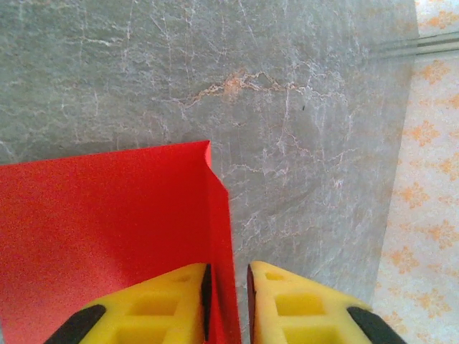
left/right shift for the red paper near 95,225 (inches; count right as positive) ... -1.9
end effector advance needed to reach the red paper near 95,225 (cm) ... 1.1
